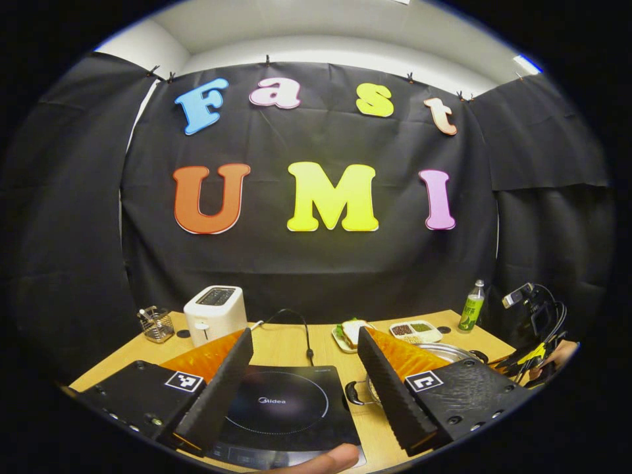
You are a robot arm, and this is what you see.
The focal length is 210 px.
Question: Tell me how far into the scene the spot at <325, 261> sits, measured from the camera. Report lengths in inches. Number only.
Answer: 30.0

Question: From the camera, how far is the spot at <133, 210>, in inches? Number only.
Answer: 24.0

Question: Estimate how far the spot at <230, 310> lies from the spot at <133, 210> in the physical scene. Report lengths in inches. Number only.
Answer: 25.5

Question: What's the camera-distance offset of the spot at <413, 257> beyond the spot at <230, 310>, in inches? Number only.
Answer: 12.4

